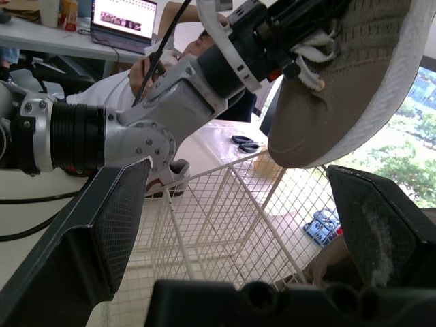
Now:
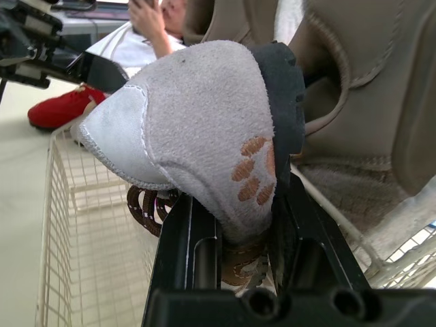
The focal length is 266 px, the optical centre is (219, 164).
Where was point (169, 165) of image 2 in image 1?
out of view
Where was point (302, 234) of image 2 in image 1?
on the gripper
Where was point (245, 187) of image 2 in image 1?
out of view
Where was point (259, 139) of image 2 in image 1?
out of view
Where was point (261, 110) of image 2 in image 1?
out of view
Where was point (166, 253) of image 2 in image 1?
on the gripper
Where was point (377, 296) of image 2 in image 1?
on the gripper
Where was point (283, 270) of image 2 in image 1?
on the gripper
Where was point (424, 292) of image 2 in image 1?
on the gripper
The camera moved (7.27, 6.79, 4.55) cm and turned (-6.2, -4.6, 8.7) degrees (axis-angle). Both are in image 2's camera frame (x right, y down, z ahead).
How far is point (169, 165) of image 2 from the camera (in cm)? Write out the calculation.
Same point in image 1: out of view, so can't triangulate
Depth ≈ 5.6 cm
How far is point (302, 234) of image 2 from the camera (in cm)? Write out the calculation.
Same point in image 1: it moves with the camera, so can't triangulate
Depth ≈ 5.8 cm
